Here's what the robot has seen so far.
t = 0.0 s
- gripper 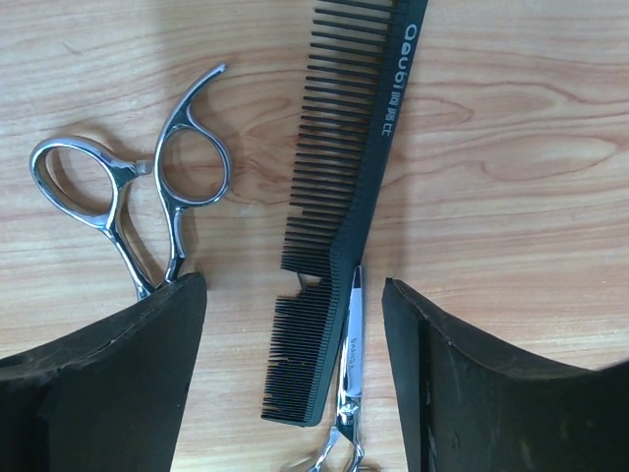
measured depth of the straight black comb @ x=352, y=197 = 13.6 centimeters
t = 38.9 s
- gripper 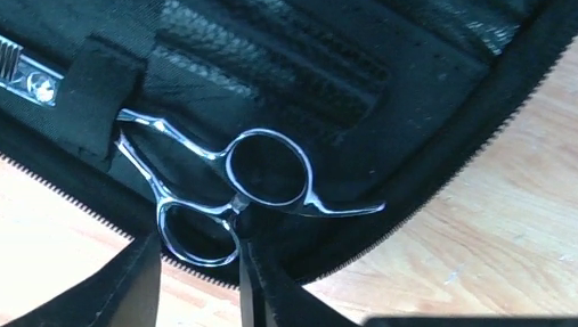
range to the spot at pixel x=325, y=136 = 12.8 centimeters
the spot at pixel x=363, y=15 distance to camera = 11.5 centimeters
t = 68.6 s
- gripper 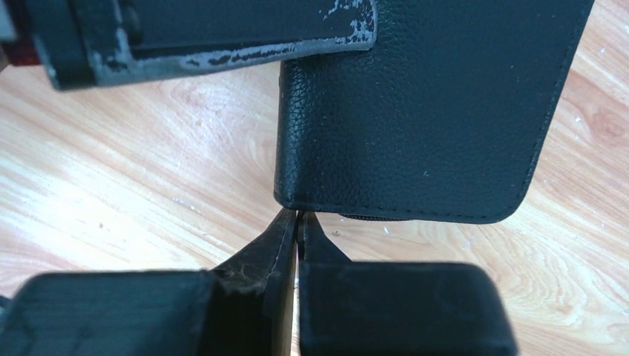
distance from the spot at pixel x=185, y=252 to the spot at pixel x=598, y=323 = 24.9 centimeters
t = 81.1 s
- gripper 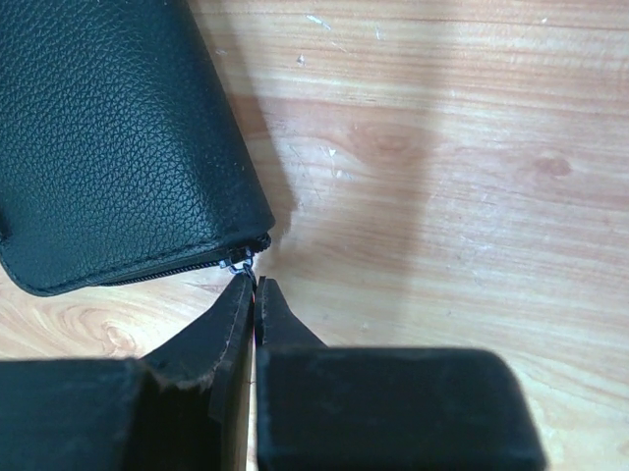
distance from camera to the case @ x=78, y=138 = 13.3 centimeters
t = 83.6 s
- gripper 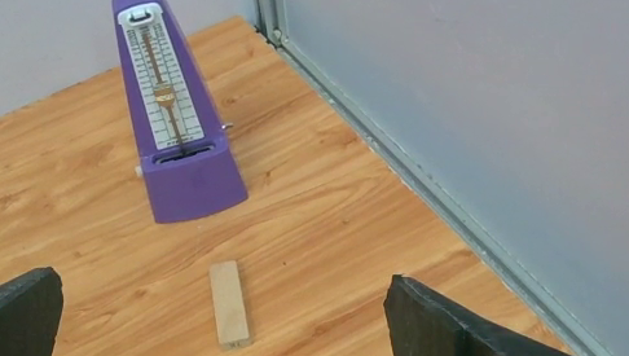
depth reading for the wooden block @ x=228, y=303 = 44.2 centimeters
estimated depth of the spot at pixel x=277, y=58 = 67.6 centimeters
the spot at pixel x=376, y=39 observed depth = 55.3 centimeters
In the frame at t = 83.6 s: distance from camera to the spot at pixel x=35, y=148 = 59.9 centimeters
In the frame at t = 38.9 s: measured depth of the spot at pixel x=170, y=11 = 11.6 centimeters
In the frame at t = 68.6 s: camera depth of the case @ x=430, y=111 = 11.3 centimeters
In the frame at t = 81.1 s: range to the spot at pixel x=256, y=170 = 14.6 centimeters
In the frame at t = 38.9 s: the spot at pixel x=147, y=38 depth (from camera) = 12.3 centimeters
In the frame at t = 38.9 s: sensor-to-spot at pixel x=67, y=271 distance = 19.2 centimeters
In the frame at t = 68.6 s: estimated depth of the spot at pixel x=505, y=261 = 17.8 centimeters
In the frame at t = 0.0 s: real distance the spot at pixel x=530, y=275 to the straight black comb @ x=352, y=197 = 7.8 centimeters
